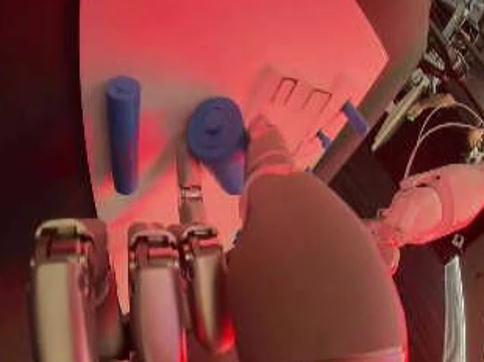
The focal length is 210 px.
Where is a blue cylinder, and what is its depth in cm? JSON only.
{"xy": [122, 133], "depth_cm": 7.8}
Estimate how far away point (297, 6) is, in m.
0.103
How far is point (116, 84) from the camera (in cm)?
7.1
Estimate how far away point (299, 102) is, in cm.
15.3
